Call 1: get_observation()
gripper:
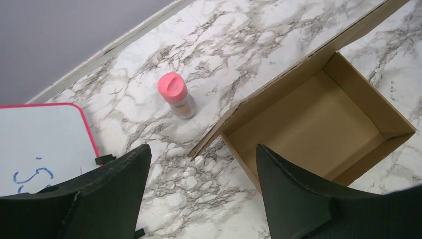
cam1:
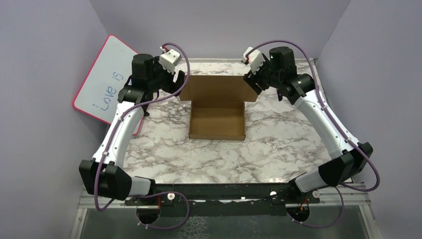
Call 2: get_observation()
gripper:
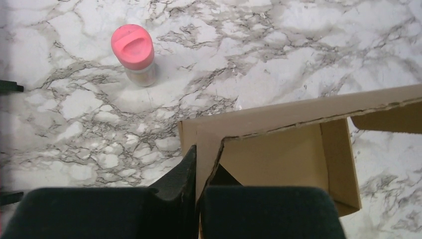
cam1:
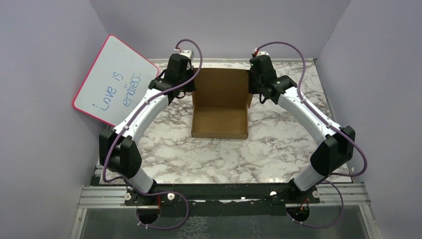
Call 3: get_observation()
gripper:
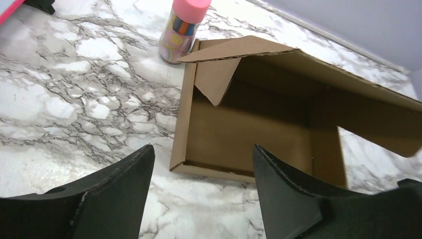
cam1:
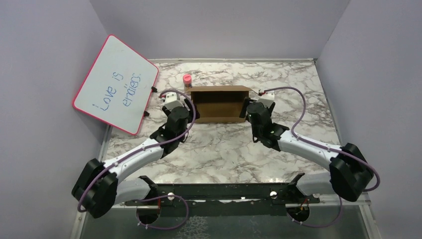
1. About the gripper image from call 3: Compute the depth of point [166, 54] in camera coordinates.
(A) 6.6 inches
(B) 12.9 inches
B
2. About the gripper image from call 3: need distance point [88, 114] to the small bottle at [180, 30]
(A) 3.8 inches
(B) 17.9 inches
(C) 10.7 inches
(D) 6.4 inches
D
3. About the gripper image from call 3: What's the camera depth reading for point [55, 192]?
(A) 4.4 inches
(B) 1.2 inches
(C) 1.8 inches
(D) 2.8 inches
D
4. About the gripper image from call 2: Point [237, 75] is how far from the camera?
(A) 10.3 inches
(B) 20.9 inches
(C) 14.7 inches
C
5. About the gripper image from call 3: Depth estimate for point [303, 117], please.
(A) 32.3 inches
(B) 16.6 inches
B
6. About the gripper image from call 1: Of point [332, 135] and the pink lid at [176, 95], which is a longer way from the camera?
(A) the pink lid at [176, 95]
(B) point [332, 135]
B
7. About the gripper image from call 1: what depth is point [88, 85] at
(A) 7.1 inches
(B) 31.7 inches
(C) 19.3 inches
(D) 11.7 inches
C
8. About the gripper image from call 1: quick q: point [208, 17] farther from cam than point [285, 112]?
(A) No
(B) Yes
B
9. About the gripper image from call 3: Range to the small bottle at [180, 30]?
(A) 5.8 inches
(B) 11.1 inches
B
